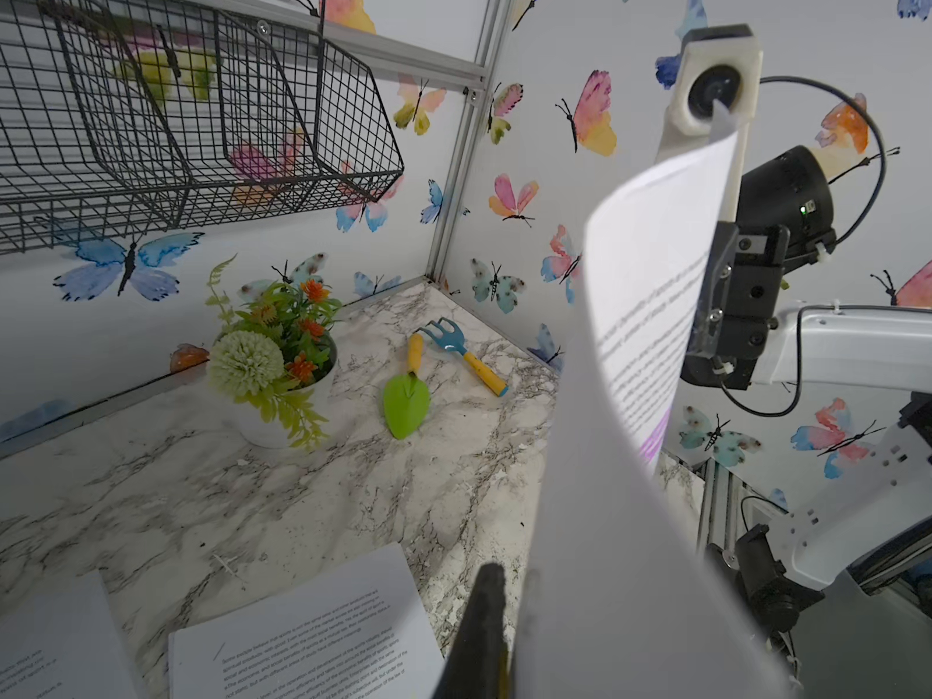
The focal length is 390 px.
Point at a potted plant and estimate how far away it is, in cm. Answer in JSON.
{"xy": [273, 355], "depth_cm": 39.7}
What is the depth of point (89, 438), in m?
0.435
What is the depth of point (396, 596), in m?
0.430
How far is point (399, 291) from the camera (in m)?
0.848
